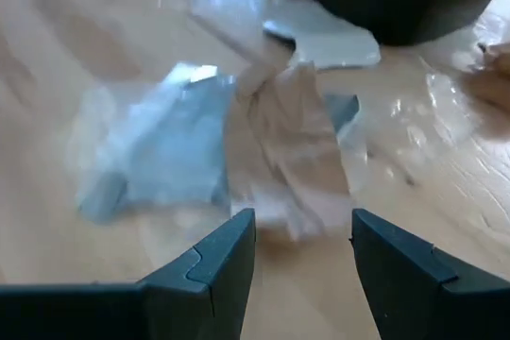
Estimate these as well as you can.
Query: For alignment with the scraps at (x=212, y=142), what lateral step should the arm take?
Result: Left: 2 in
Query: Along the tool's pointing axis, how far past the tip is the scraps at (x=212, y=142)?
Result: Approx. 3 in
